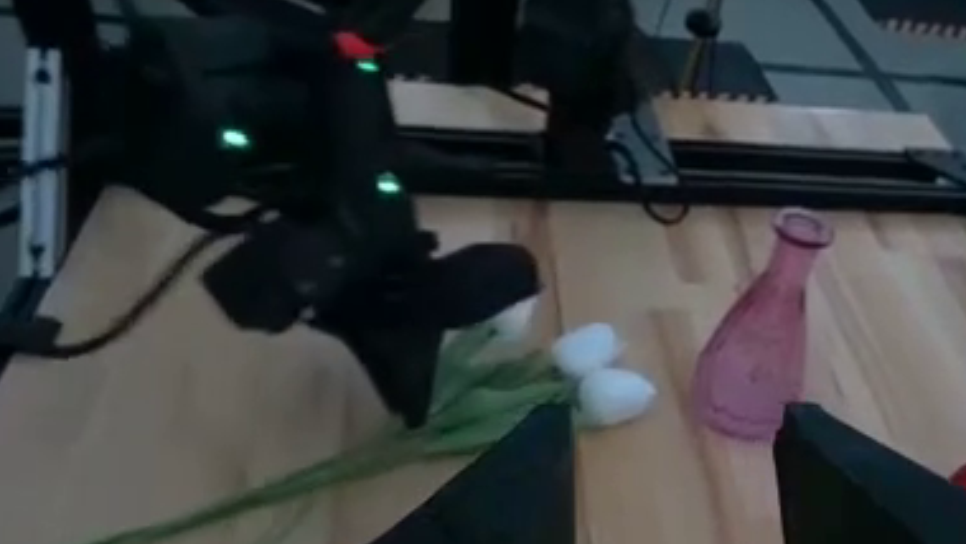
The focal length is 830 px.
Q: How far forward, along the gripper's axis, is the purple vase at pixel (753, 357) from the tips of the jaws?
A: 34.8 cm
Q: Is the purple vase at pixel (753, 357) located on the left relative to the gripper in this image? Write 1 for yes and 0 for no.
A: 0
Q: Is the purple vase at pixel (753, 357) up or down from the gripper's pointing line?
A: down
